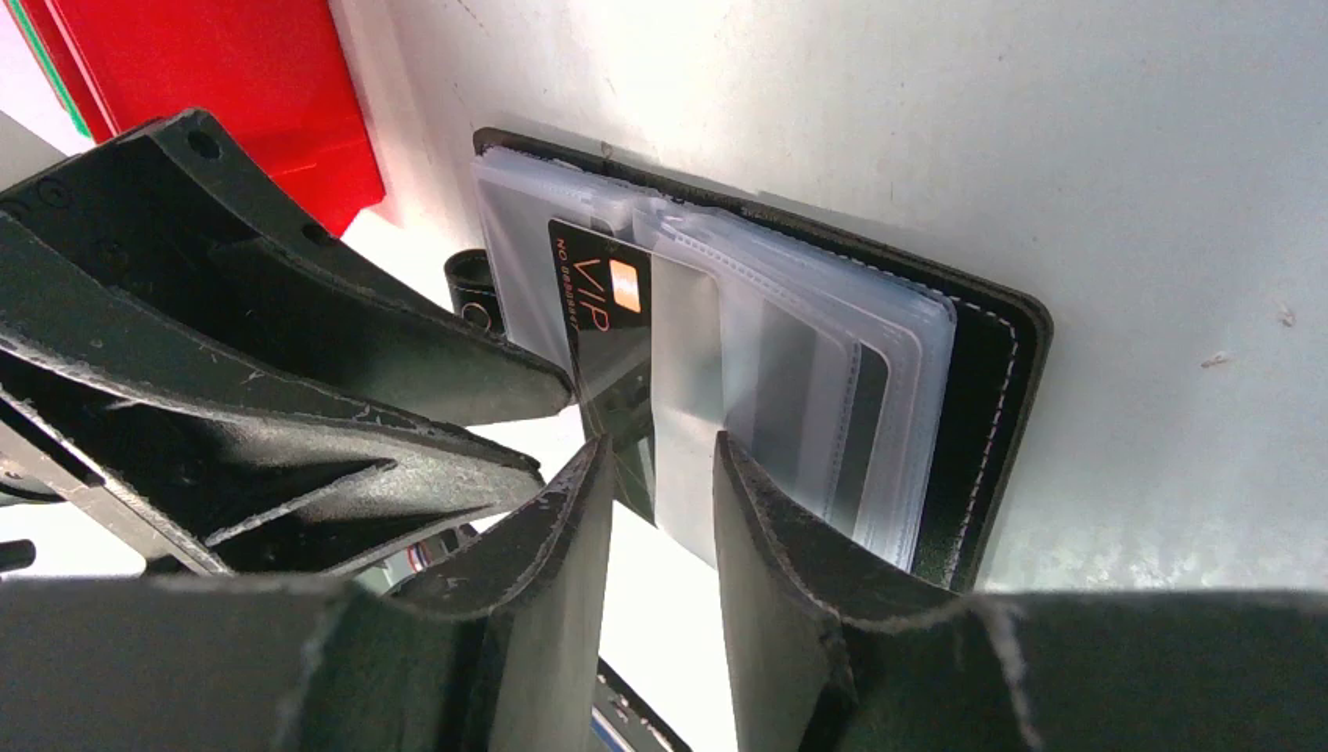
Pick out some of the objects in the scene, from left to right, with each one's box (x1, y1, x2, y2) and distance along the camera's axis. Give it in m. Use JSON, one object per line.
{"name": "red object", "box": [23, 0, 384, 235], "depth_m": 0.232}
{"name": "black card holder wallet", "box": [475, 128, 1052, 591], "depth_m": 0.094}
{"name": "black VIP card", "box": [548, 219, 655, 520], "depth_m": 0.156}

